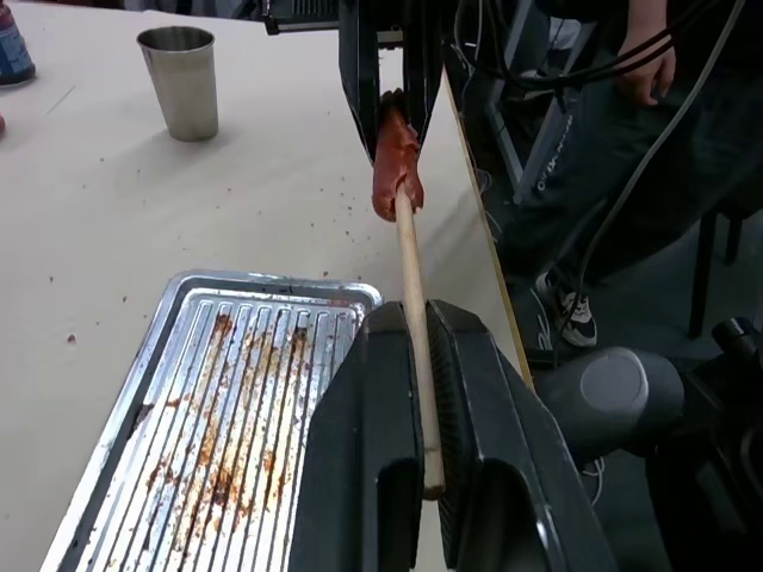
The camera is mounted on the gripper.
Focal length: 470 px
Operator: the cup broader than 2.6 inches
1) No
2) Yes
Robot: 1)
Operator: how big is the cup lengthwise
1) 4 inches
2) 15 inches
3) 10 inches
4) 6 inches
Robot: 1)
